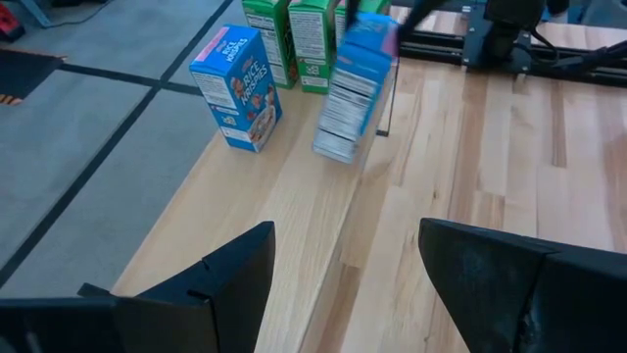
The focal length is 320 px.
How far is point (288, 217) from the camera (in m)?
0.34
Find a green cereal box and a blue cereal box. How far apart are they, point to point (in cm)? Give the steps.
Green cereal box: pixel (272, 15), depth ≈ 35.3 cm
Blue cereal box: pixel (229, 68), depth ≈ 29.4 cm
Offset across the image ≈ 8.6 cm
Depth offset = 35.3 - 29.4 = 5.9 cm
Total distance = √(offset across the image² + depth offset²) = √(8.6² + 5.9²) = 10.4 cm
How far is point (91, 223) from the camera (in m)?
1.51
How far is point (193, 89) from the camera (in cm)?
197.0
